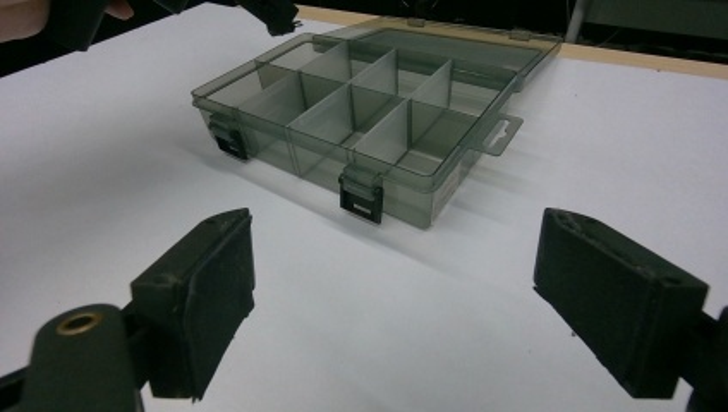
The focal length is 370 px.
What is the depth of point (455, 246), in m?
0.203
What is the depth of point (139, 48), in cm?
45.5
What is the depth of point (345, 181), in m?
0.207
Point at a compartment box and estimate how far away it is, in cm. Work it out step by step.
Position in the image: (364, 107)
Opposite edges: (194, 99), (514, 135)
Size in pixels = √((514 − 194)² + (135 − 99)²) = 322 px
Real size ≈ 21.6 cm
Depth = focal length × real size ÷ size in pixels = 370 × 21.6 ÷ 322 = 24.8 cm
